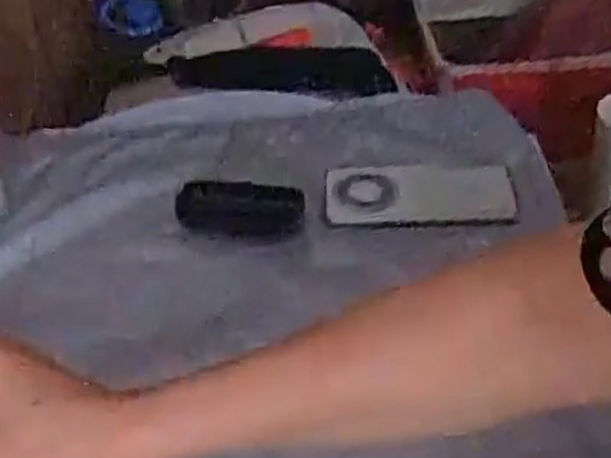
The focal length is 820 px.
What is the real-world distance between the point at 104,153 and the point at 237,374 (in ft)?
1.52

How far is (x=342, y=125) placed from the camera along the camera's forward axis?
2.712 feet

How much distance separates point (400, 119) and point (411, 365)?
45.1cm

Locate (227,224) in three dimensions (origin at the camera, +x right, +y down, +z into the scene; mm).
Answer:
(-69, -4, 722)

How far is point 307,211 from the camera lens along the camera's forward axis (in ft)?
2.41

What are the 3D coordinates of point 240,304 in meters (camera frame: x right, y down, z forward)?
(-0.054, 0.062, 0.668)

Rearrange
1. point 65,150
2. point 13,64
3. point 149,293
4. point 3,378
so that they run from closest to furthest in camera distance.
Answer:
point 3,378
point 149,293
point 65,150
point 13,64

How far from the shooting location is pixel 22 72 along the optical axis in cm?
115.1

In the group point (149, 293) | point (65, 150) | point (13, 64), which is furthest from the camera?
point (13, 64)

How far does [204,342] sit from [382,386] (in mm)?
280

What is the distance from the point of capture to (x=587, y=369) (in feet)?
1.36

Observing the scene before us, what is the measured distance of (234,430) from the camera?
408 millimetres

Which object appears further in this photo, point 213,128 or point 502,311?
point 213,128

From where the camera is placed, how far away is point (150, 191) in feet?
2.48

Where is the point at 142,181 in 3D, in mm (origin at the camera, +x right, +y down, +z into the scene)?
(-157, -46, 773)

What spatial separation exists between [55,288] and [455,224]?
1.115 feet

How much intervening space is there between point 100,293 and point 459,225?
1.009ft

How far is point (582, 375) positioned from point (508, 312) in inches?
2.00

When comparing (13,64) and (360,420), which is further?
(13,64)

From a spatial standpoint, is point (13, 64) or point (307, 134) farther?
point (13, 64)

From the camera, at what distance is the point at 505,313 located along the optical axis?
406 millimetres

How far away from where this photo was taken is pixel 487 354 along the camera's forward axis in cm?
41.2

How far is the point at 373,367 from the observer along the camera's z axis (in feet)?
1.33
